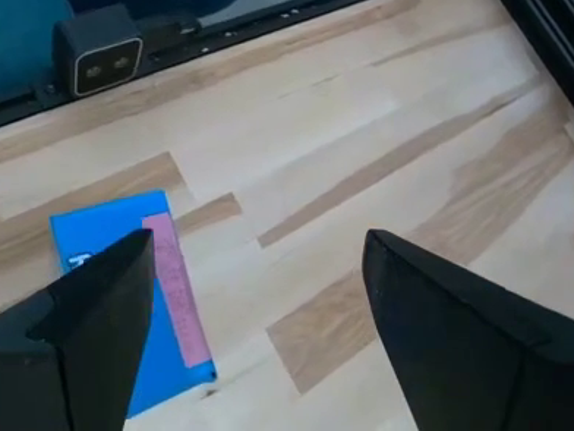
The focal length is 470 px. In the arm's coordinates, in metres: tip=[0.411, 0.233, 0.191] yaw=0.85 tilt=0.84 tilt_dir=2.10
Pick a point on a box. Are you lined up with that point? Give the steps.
Box: at (160, 355)
Spot straight below the gripper: (182, 297)
Gap right in the picture ≈ -0.007 m
Gap up in the picture ≈ -0.019 m
Picture right, in the arm's axes = (cos(yaw), sin(yaw)) = (cos(0.85), sin(0.85)) = (0.660, 0.751)
Picture up, in the arm's axes = (-sin(yaw), cos(yaw)) = (-0.751, 0.660)
Move = gap right * picture right + gap up * picture up = -0.007 * (0.660, 0.751) + (-0.019) * (-0.751, 0.660) = (0.010, -0.018) m
Goal = tip + move = (0.411, 0.233) + (0.010, -0.018) = (0.421, 0.215) m
Length of the move = sqrt(0.010^2 + (-0.018)^2) = 0.021 m
Lined up (within 0.02 m)? 0.021 >= 0.02, so no
